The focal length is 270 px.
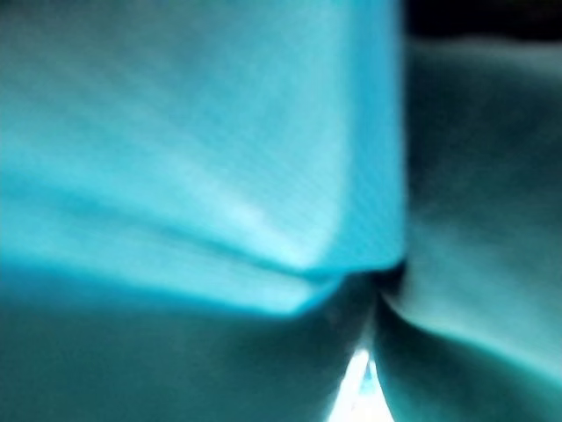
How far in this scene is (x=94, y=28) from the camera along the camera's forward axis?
5.6cm

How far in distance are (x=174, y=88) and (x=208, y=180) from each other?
0.078 ft

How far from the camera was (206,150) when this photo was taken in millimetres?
75

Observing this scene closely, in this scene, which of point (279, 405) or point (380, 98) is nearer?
point (279, 405)

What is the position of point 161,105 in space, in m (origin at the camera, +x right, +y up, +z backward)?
(-0.031, 0.030, -0.068)

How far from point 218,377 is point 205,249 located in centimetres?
3.5

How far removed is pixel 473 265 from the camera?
3.19 inches

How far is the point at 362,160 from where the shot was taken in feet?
0.291

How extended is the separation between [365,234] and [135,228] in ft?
0.234

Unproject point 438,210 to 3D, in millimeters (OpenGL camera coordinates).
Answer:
(48, 5, -88)

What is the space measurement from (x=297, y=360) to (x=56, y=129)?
0.082 meters

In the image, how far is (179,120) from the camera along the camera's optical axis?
0.232 ft

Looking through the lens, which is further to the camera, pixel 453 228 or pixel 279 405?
pixel 453 228

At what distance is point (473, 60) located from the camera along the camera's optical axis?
70 millimetres

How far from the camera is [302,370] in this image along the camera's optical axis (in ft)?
0.245

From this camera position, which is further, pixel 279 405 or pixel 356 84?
pixel 356 84

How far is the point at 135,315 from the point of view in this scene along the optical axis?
0.071 metres
